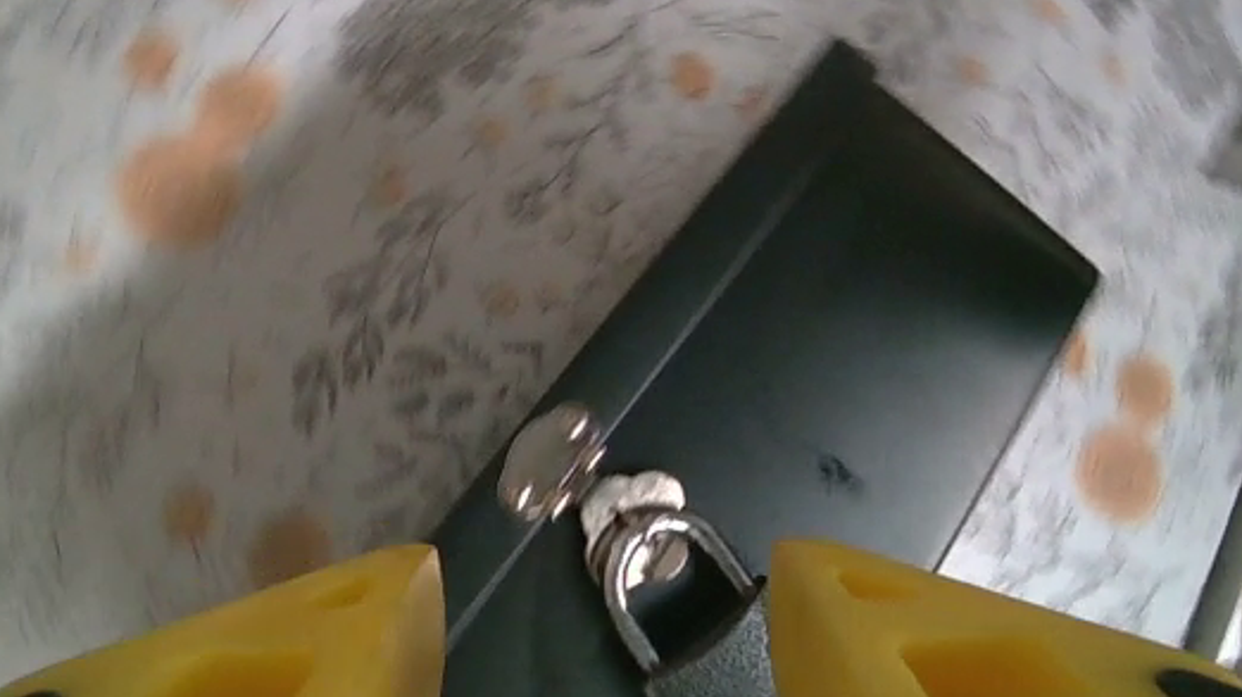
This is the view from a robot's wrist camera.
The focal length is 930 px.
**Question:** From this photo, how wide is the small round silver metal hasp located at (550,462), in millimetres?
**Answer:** 16 mm

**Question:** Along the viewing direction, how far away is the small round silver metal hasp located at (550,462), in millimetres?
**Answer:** 172 mm

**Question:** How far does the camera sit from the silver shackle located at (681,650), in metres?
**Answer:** 0.167 m

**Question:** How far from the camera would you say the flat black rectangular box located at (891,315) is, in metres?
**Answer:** 0.198 m

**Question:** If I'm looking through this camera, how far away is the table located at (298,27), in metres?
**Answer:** 0.379 m

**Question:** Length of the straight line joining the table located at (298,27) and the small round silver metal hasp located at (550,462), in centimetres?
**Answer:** 26.8 cm

